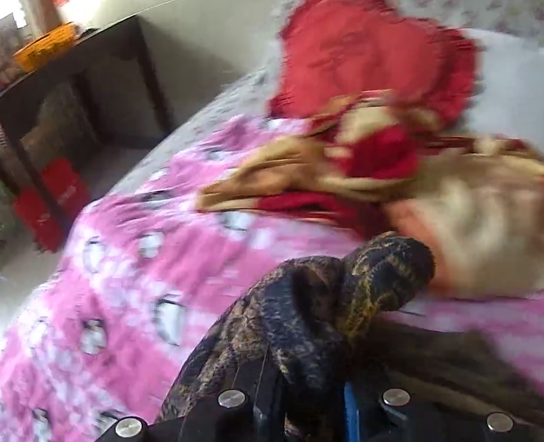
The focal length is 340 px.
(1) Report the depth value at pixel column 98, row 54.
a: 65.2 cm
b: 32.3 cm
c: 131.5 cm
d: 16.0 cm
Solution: c
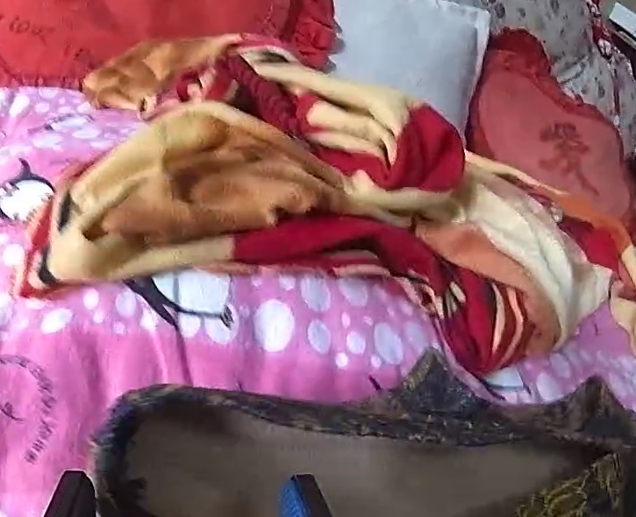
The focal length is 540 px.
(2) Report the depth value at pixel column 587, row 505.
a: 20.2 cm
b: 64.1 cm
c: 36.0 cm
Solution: a
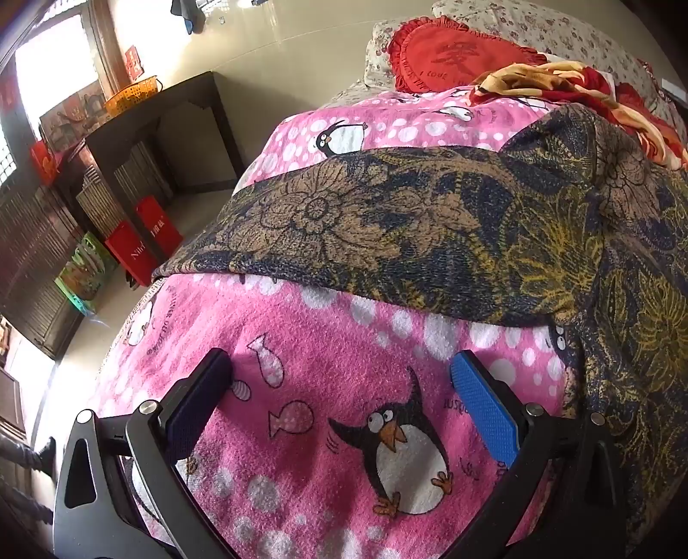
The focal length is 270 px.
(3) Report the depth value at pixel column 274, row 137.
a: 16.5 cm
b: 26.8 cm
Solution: b
